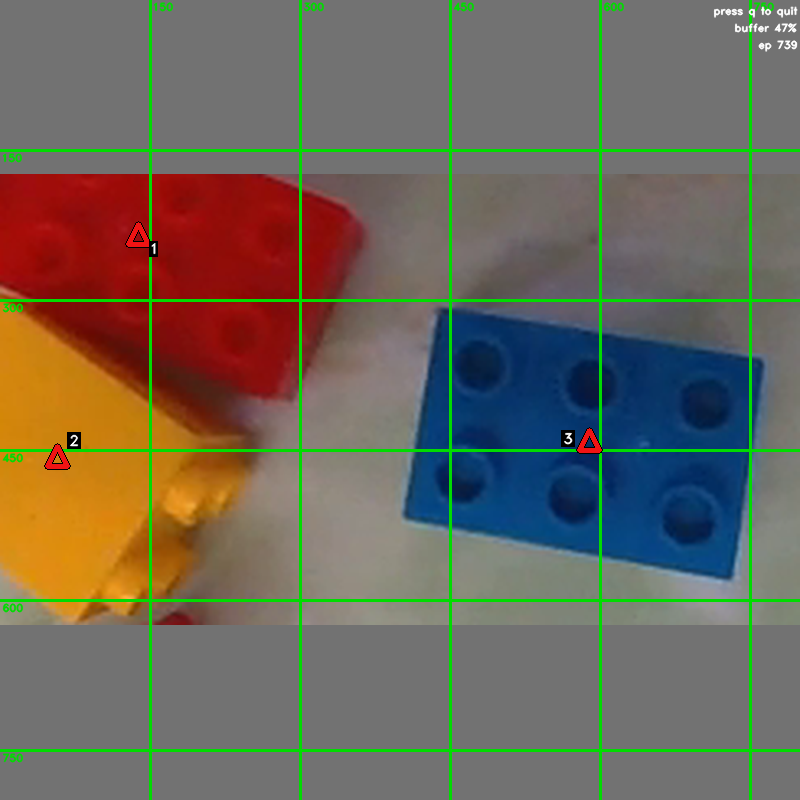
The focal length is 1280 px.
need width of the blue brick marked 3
about 32 millimetres

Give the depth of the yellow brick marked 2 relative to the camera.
about 181 millimetres

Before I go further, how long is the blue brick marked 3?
about 48 millimetres

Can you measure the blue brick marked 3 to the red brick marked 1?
about 74 millimetres

